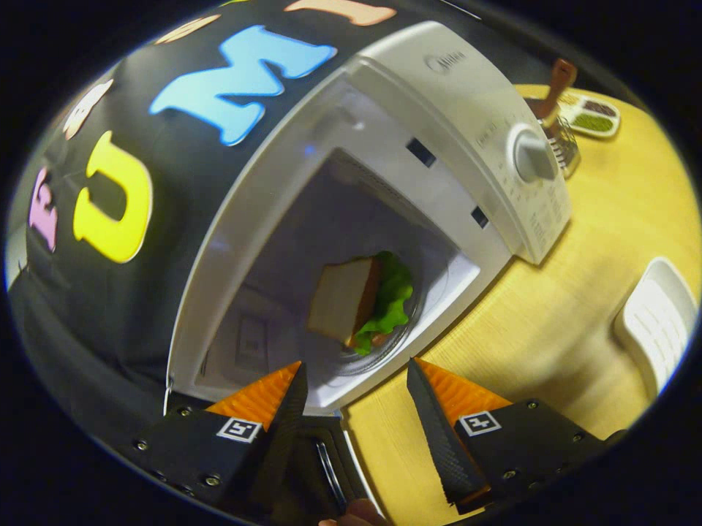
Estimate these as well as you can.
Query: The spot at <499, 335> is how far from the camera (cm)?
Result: 19.0cm
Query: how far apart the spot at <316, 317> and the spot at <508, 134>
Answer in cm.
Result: 27.7cm
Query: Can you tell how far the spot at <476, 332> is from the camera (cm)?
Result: 21.2cm
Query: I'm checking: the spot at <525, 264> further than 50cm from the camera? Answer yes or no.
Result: no
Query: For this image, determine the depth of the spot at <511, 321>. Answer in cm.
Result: 18.6cm
